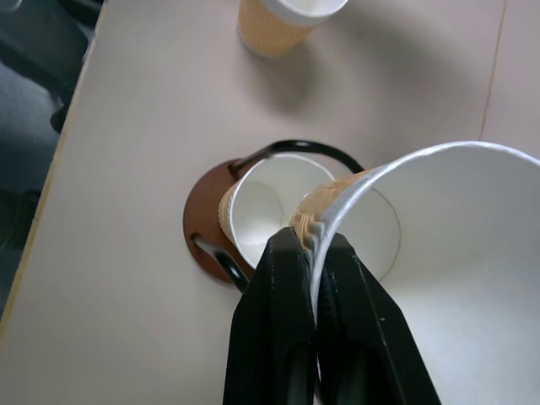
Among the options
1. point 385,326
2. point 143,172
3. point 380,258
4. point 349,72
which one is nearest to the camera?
point 385,326

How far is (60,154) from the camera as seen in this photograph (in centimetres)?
24.6

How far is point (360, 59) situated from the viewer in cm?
33.8

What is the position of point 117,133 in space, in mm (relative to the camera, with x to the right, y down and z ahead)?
(-115, -54, 259)

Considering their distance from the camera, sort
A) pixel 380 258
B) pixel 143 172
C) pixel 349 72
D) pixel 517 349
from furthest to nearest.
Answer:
pixel 349 72, pixel 143 172, pixel 380 258, pixel 517 349

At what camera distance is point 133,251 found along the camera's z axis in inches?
10.24

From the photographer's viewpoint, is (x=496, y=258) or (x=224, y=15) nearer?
(x=496, y=258)

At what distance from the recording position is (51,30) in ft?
1.335

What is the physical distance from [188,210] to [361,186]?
0.216 meters

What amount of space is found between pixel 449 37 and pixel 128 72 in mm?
353

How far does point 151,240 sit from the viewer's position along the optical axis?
0.265 meters

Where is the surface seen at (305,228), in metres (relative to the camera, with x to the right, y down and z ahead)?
(0.010, 0.006, 0.082)

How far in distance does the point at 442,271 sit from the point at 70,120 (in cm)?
26.0

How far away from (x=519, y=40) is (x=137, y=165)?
488 millimetres

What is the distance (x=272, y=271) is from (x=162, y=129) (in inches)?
9.07

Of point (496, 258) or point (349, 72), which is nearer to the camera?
point (496, 258)

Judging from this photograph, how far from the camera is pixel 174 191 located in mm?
271

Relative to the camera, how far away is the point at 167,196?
0.269 m

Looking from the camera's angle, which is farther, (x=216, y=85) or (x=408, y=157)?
(x=216, y=85)

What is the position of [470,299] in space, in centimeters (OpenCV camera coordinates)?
(7.3, 3.4, 11.9)

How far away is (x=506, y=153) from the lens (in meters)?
0.070

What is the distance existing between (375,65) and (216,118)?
7.12 inches

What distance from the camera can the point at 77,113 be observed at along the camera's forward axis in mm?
250
